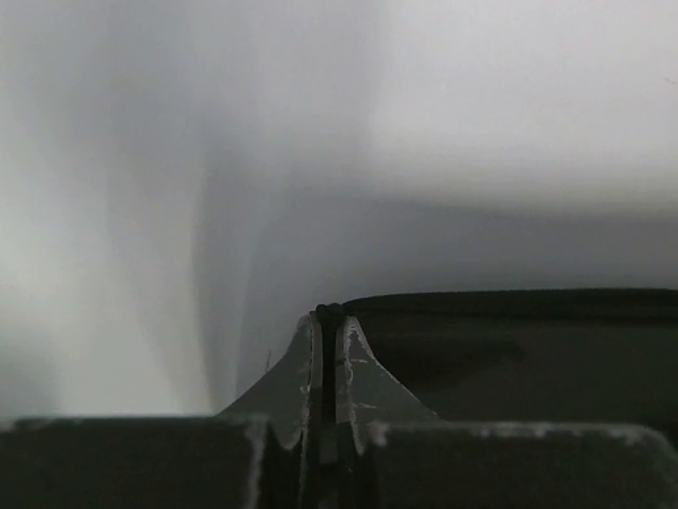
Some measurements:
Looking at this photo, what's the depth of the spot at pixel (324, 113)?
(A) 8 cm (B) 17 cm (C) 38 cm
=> (B) 17 cm
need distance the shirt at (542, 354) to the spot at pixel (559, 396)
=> 3 cm.
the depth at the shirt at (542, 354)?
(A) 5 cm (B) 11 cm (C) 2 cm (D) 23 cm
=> (D) 23 cm
